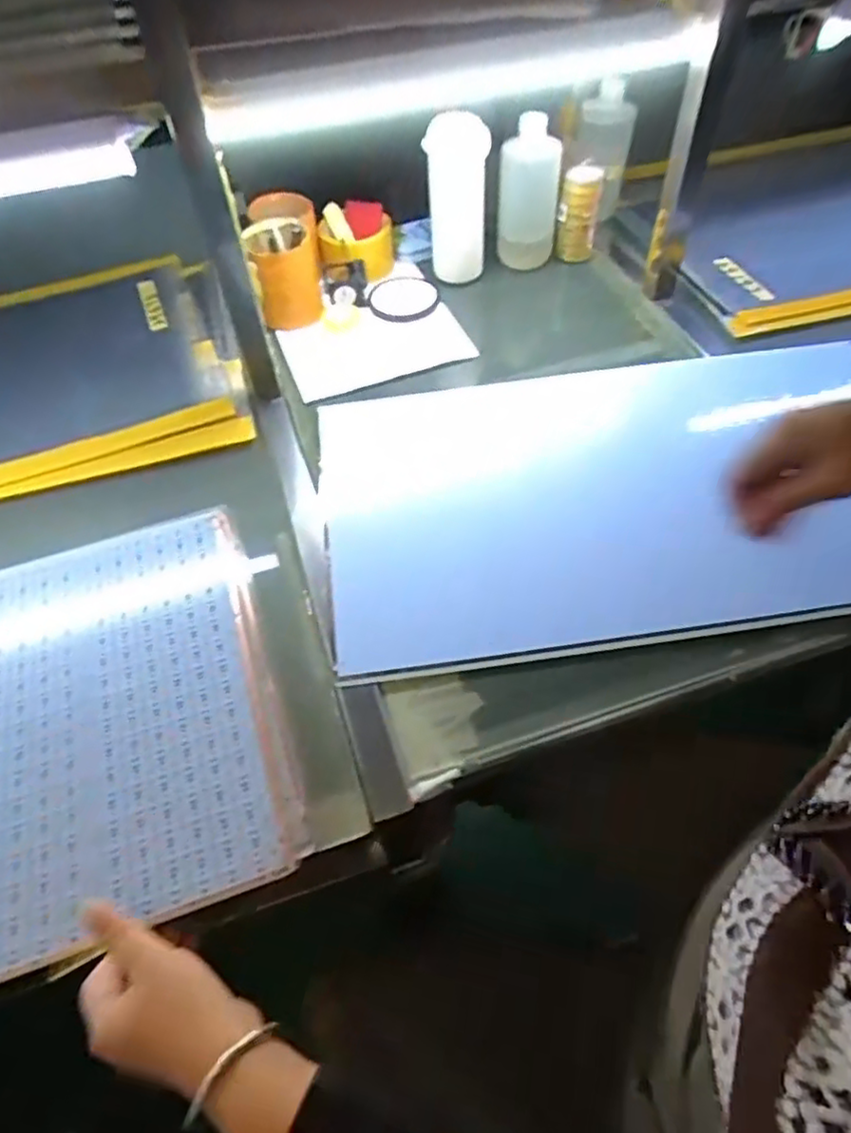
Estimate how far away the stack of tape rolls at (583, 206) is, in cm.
89.2
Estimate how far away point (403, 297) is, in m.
0.86
